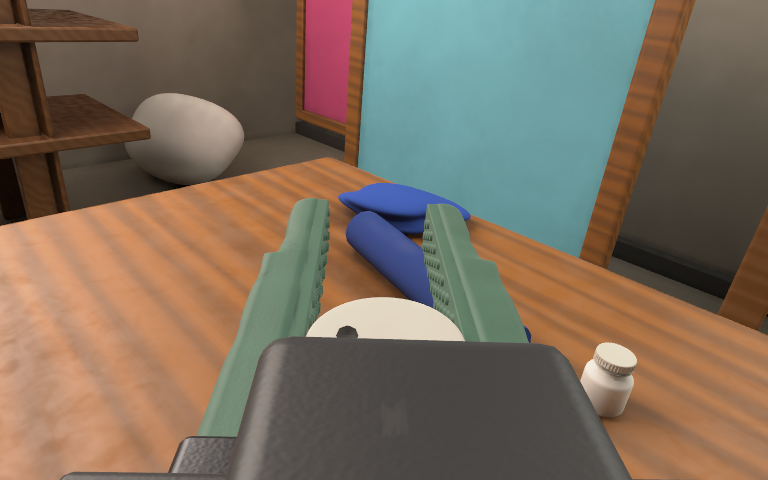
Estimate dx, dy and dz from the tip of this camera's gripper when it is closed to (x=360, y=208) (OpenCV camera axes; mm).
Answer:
(-35, -44, 621)

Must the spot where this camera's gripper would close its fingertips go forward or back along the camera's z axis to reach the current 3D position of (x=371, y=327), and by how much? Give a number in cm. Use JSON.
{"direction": "back", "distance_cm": 6.8}

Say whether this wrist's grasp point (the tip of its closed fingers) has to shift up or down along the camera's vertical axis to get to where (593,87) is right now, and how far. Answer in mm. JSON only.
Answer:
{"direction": "up", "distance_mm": 448}

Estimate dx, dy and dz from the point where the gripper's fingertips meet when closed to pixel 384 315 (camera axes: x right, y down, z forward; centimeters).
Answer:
(0.3, 2.1, -6.4)

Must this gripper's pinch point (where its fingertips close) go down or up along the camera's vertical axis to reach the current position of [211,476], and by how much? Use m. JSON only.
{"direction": "down", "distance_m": 0.034}

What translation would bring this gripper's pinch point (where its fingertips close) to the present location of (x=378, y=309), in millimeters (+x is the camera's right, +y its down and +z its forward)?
(1, 20, -62)

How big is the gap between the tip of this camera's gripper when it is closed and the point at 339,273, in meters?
0.508

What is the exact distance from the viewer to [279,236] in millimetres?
752

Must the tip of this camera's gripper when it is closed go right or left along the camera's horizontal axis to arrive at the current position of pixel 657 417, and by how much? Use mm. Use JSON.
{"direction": "right", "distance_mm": 265}

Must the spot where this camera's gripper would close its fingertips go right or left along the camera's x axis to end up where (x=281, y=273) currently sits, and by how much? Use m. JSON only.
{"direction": "left", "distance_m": 0.022}

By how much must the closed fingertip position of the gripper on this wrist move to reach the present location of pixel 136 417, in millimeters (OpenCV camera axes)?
(-209, 157, 260)

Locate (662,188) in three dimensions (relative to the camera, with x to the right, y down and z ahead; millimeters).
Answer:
(1325, -245, 2387)

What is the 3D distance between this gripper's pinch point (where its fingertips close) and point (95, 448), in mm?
365

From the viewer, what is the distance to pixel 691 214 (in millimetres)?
2332

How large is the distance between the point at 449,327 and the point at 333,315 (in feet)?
0.079

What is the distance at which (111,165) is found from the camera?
10.203ft

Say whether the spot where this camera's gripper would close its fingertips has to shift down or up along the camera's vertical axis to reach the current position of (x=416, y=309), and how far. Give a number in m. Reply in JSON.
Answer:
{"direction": "down", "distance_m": 0.020}

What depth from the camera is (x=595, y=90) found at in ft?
4.892
